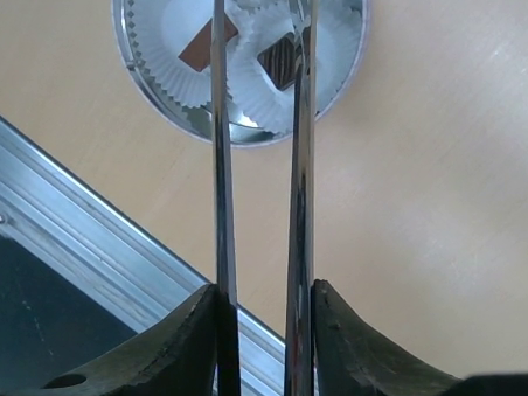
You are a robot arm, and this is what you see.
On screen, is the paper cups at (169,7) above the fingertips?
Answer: Yes.
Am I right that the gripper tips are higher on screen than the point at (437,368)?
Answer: Yes.
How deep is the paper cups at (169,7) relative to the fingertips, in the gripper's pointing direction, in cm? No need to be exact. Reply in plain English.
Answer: To be level with the paper cups at (169,7), the gripper must still advance 20 centimetres.
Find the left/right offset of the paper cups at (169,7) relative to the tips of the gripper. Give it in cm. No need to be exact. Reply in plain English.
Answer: The arm's lateral step to align the jaws with the paper cups at (169,7) is 6 centimetres to the left.
